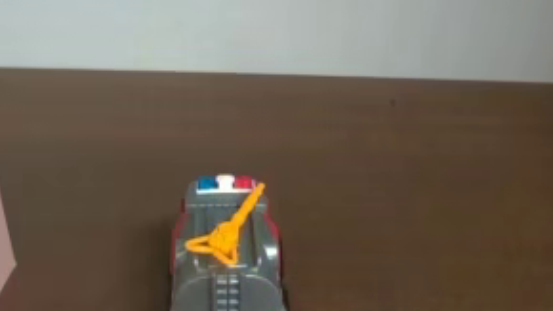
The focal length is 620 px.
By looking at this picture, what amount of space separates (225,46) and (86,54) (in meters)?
0.141

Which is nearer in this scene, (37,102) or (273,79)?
(37,102)

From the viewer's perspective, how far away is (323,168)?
1.552 ft

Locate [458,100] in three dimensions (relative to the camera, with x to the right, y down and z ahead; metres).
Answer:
(0.169, -0.052, 0.592)

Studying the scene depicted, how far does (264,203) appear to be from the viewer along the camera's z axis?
317mm

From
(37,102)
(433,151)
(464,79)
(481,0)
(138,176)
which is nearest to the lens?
(138,176)

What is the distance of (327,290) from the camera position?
1.173 ft

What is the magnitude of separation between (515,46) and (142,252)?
426 mm

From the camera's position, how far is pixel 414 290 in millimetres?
360

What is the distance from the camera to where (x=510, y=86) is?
62.4cm

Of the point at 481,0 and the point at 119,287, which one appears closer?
the point at 119,287

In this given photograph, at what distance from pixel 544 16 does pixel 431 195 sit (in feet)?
0.853

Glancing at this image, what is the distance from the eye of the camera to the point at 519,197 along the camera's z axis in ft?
1.483

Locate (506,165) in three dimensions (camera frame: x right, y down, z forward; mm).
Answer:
(175, 7, 489)

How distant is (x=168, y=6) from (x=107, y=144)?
168 mm

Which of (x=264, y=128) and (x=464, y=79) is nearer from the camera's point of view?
(x=264, y=128)

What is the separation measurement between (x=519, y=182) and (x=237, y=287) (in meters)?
0.278

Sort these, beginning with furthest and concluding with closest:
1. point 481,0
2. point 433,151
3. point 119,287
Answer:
point 481,0 > point 433,151 > point 119,287

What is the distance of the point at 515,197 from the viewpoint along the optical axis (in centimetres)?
45.2

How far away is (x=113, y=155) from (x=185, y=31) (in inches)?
7.00

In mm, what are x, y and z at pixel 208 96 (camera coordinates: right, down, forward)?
(-64, -55, 573)

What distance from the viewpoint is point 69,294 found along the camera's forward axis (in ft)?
1.121

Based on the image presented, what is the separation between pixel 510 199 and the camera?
1.473ft
